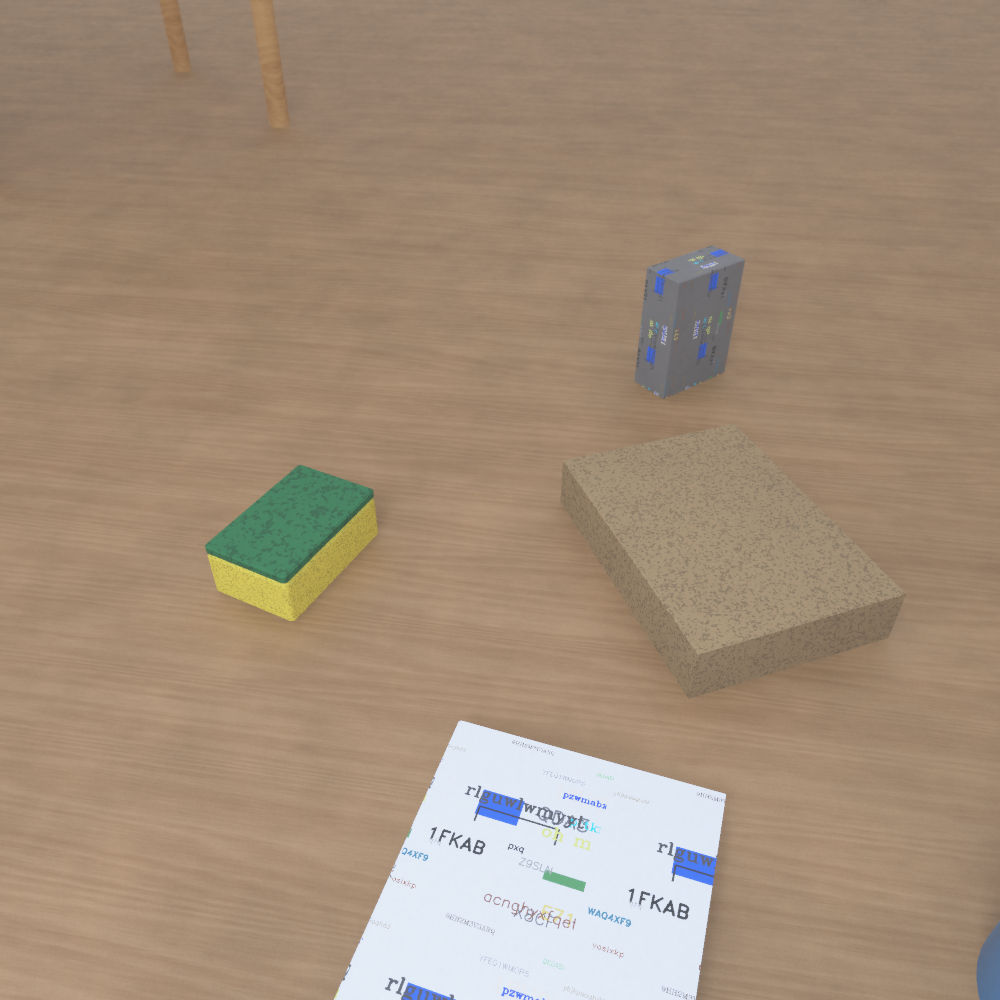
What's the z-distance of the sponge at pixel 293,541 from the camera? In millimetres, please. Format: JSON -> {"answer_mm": 483}
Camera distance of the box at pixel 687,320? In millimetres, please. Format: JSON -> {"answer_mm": 630}
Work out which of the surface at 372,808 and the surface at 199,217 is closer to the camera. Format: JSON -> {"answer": "surface at 372,808"}
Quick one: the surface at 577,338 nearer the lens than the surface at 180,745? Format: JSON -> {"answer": false}
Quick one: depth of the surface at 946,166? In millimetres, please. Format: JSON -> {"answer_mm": 1080}
